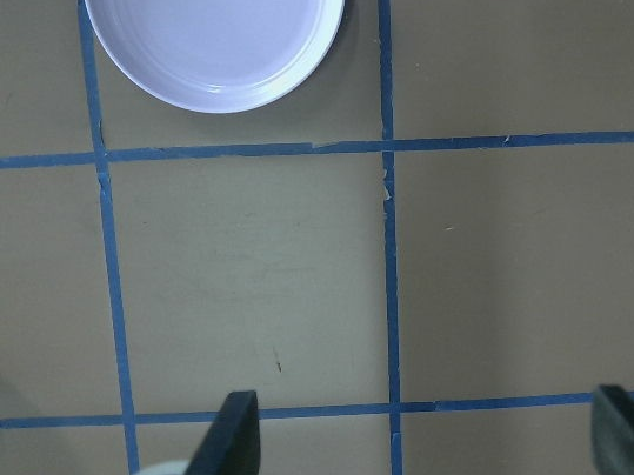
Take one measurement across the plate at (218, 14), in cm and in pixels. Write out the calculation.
Real span ~ 19.2 cm
Opposite edges: (89, 17), (340, 17)
Apparent span = 340 - 89 = 251 px
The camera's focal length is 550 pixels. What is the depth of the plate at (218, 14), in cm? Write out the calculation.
Depth = focal length * real span / apparent span = 550 * 19.2 / 251 = 42.1 cm
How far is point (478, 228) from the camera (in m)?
0.48
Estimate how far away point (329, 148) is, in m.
0.47
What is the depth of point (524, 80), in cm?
46.0
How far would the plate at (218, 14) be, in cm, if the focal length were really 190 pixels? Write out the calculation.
Depth = focal length * real span / apparent span = 190 * 19.2 / 251 = 14.5 cm
